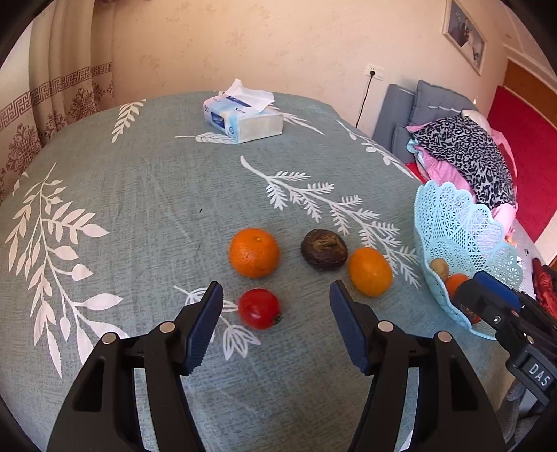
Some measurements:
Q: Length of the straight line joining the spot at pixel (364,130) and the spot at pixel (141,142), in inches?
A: 60.0
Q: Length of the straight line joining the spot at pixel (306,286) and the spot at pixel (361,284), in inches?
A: 1.8
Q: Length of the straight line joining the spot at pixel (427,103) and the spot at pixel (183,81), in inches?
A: 60.7
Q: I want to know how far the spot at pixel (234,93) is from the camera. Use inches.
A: 12.8
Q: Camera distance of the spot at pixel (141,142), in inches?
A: 11.0
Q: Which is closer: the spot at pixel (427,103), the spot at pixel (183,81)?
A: spot at pixel (183,81)
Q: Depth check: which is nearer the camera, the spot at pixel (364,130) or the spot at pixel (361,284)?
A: spot at pixel (361,284)
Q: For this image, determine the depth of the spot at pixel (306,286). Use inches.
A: 6.7
